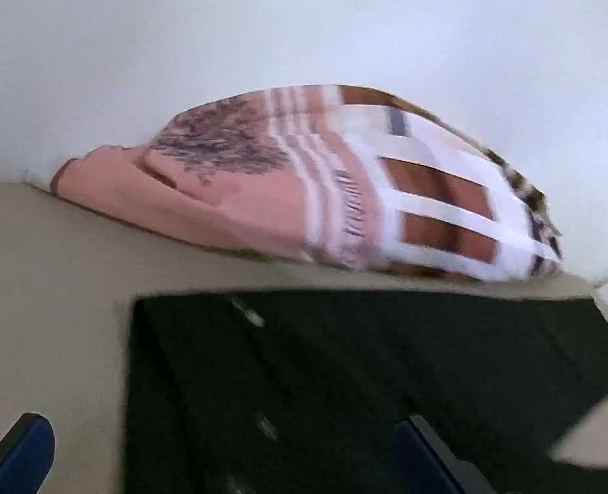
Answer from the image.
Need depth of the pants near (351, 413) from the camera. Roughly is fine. 29 cm
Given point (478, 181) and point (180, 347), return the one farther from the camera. point (478, 181)
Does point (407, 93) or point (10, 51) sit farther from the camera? point (407, 93)
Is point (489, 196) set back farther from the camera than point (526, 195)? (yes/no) no
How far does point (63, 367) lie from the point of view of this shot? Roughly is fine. 26 cm
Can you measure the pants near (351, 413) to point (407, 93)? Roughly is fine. 46 cm
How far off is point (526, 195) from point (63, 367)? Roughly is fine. 75 cm
